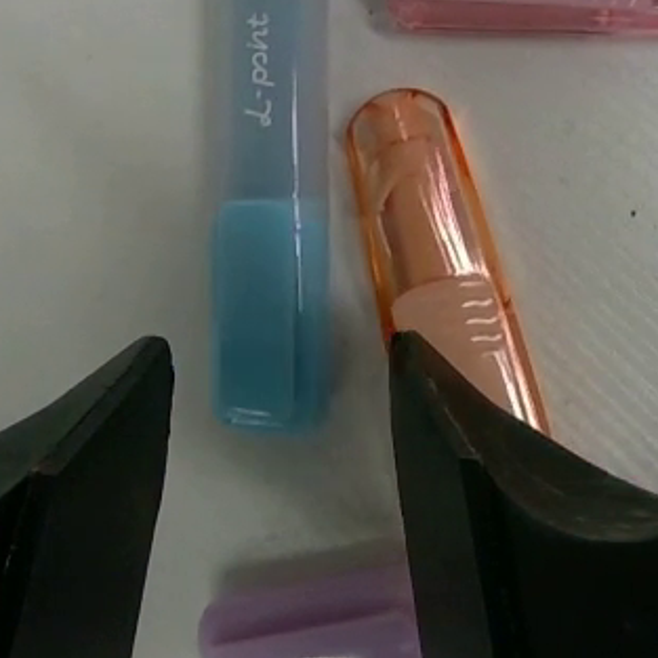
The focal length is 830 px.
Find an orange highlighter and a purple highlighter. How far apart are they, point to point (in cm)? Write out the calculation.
Orange highlighter: at (438, 276), depth ≈ 15.1 cm
Purple highlighter: at (316, 644), depth ≈ 15.5 cm
Offset in the image plane ≈ 7.2 cm
Depth offset = 15.5 − 15.1 = 0.4 cm
Straight-line distance = √(offset in the image plane² + depth offset²) = √(7.2² + 0.4²) = 7.2 cm
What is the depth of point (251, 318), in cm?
15.2
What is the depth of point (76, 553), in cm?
9.1
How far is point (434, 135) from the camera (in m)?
0.155
